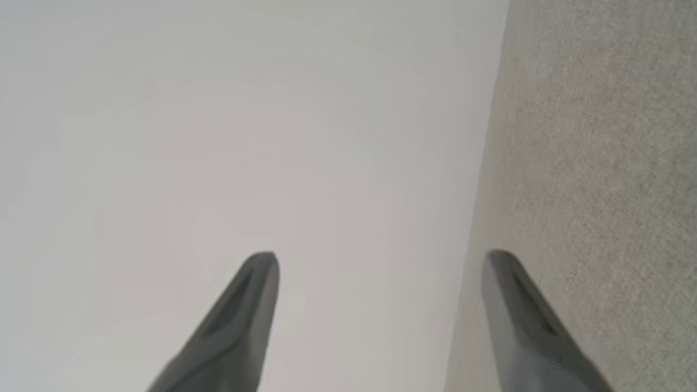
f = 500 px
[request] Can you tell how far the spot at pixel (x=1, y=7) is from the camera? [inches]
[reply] 19.6 in
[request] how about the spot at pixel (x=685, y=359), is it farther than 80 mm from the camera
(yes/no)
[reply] yes
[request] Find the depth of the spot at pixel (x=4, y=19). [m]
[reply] 0.502 m
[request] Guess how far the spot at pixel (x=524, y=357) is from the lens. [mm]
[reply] 82 mm
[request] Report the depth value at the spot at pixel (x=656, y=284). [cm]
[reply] 18.5 cm
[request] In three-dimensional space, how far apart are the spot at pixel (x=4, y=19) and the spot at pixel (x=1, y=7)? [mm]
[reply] 12 mm
